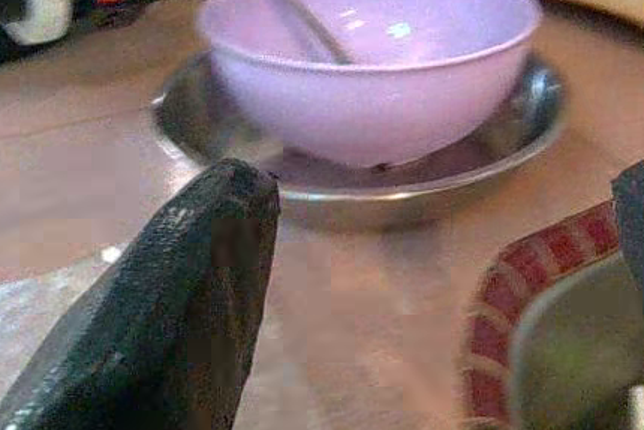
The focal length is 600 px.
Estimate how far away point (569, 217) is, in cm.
24.0
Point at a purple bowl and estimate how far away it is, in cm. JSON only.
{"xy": [435, 35], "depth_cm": 31.2}
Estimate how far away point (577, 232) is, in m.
0.235
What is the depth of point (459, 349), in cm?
18.5
